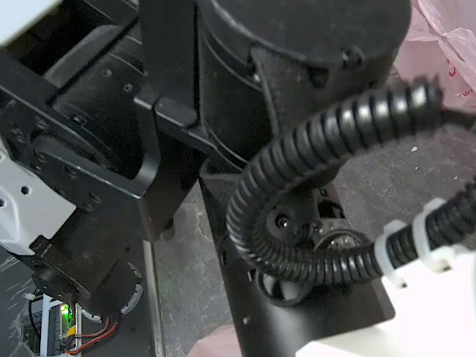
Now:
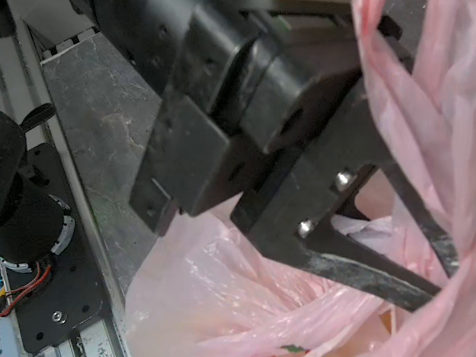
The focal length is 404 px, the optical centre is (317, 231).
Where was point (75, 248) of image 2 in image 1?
[138, 312]
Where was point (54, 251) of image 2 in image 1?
[122, 311]
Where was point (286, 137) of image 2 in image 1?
moved
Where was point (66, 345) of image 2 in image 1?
out of view
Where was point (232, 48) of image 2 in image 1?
moved
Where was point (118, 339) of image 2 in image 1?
out of view
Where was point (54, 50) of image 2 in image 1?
hidden
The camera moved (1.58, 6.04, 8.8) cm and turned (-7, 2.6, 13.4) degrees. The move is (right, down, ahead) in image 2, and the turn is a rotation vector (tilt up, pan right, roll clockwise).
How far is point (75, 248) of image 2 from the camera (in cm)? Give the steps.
In image 1: (138, 312)
Lens distortion: small, but non-square pixels can throw off triangulation
Estimated depth ≈ 35.7 cm
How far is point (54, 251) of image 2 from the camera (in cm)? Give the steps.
In image 1: (122, 311)
Lens distortion: small, but non-square pixels can throw off triangulation
Estimated depth ≈ 34.9 cm
